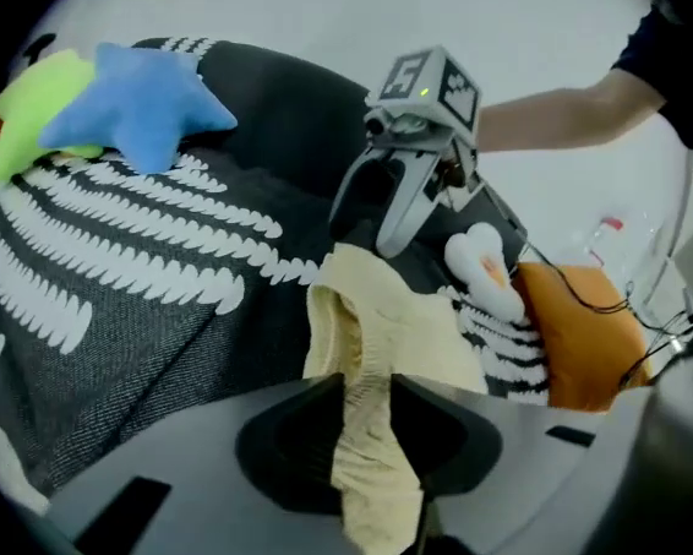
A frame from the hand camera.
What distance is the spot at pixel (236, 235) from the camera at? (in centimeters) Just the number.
20.7
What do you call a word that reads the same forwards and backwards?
A palindrome
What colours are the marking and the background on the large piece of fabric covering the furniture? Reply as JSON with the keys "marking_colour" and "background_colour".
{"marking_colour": "white", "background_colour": "dark grey or black"}
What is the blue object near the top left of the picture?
A star-shaped cushion
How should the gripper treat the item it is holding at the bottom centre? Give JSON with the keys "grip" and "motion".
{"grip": "firm enough that the soft material does not slip out", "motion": "slow and smooth, without yanking or stretching it"}
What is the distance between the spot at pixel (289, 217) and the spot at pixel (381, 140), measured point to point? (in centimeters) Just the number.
19.3
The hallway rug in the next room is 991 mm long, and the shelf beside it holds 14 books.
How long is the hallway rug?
The hallway rug is 991 mm long.
